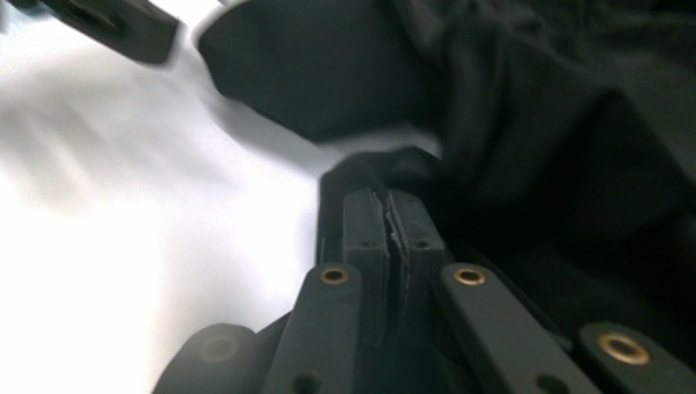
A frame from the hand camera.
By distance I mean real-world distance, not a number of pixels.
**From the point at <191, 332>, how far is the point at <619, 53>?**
24.5 centimetres.

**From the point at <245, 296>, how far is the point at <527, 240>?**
10.1 centimetres.

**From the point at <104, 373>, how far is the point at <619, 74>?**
26.2 centimetres.

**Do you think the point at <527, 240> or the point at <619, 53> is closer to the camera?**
The point at <527, 240>.

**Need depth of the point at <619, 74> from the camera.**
18.2 centimetres.

